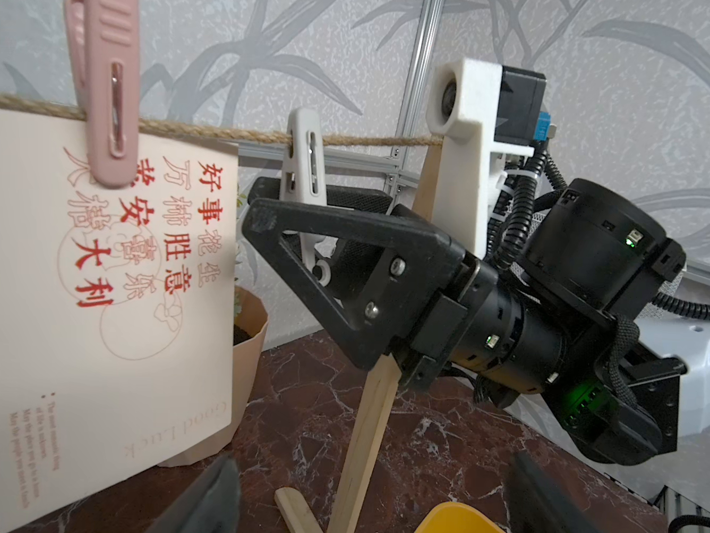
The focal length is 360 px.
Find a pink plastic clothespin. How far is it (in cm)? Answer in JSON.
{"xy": [100, 9], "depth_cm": 10.4}
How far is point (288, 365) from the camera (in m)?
0.720
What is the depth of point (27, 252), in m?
0.119
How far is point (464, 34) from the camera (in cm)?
78.3
